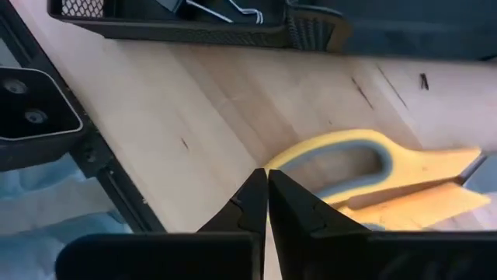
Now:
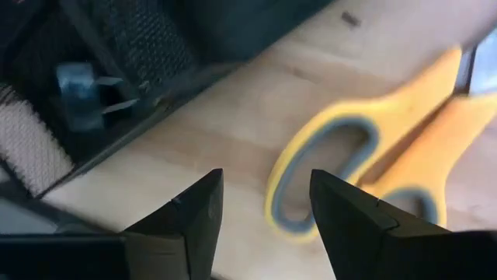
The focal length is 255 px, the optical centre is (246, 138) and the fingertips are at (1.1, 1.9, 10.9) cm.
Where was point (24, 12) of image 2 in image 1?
out of view
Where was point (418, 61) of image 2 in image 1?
[448, 141]
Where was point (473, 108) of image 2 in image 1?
[460, 196]
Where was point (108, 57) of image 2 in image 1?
out of view
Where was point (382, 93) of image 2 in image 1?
[409, 146]
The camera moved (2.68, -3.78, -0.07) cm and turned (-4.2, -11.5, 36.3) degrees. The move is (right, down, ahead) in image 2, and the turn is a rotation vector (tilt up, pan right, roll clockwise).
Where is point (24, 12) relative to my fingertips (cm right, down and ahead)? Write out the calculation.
Match in image 1: out of view, so can't triangulate
Depth by eye ~ 12.6 cm
Right of the camera ~ -11.1 cm
Down from the camera ~ -6.3 cm
Offset = (right, down, depth) - fingertips = (-11.1, -6.3, 12.6) - (1.1, 1.9, 10.9) = (-12.2, -8.2, 1.7) cm
Between the fingers? no
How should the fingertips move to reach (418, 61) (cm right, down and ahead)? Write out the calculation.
Match in image 1: (448, 141)
Lens distortion: small
Corrected for the turn = (448, 141) rotated by (4.2, 11.5, -36.3) degrees = (495, -44)
Parallax in y = -44 - 61 = -105 px
Pixels from centre = -44 - 138 = -182 px
Depth = (focal length * move down - pixels from centre * move ahead) / parallax = (255 * (-3.78) - (-182) * (-0.07)) / (-105) = (-963.9 - 12.74) / (-105) = -976.64 / (-105) = 9.3 cm
Right of the camera = (x - centre x) * depth / focal length = (418 - 246) * 9.3 / 255 = 6.3 cm
Down from the camera = (y - centre y) * depth / focal length = (61 - 138) * 9.3 / 255 = -2.8 cm
Offset = (right, down, depth) - fingertips = (6.3, -2.8, 9.3) - (1.1, 1.9, 10.9) = (5.2, -4.7, -1.6) cm
Between the fingers? no
